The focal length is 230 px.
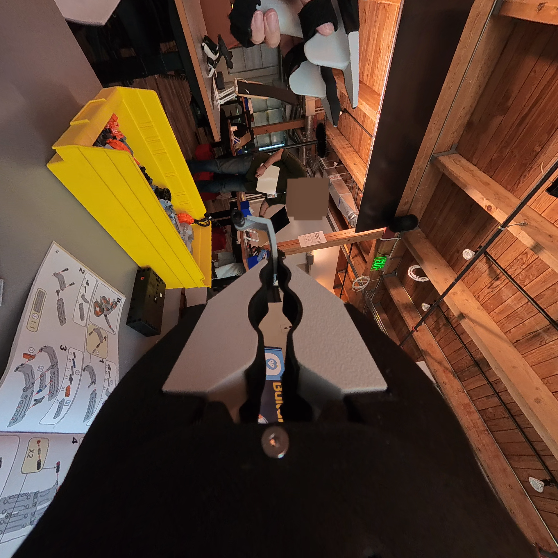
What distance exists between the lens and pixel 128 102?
0.383m

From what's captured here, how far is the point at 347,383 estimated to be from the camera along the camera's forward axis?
0.066 m

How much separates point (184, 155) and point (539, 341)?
486.6 cm

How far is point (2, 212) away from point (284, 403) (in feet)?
1.339

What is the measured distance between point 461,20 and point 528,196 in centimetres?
160.1

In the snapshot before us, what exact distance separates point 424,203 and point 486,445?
3455 mm

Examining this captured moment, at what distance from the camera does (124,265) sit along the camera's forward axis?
0.378 m

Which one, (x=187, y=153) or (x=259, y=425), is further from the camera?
(x=187, y=153)

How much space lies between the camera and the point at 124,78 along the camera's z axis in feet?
3.959

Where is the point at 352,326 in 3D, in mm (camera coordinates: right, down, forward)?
(27, 17, 85)

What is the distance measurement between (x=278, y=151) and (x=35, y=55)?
2.781 m

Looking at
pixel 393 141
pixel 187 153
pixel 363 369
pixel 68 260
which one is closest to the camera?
pixel 363 369

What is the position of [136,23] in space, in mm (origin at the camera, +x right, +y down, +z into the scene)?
(-737, -1316, 1208)

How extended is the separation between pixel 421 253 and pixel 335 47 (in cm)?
394.1

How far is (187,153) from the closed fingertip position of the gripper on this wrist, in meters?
4.201

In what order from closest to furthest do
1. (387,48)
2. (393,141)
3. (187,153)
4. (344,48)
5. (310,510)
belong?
(310,510) → (344,48) → (393,141) → (187,153) → (387,48)

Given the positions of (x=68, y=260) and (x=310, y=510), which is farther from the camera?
(x=68, y=260)

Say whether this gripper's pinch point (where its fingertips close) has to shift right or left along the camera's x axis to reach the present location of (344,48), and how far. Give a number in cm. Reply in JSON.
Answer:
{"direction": "right", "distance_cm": 7.1}

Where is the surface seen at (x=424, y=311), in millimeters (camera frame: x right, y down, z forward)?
(2596, 572, 4170)

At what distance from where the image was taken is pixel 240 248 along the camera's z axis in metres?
2.480

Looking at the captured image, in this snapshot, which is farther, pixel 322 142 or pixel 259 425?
pixel 322 142

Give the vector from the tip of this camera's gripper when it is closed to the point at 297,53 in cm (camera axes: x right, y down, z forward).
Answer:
(2.4, -25.9, 13.0)

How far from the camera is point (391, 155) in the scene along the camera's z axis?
2826mm

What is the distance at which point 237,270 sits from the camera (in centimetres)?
281.8

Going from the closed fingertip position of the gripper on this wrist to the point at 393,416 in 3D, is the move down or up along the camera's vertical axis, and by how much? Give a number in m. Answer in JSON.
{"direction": "down", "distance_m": 0.047}

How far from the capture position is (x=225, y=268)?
2.884 m

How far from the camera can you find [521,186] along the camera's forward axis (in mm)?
2276
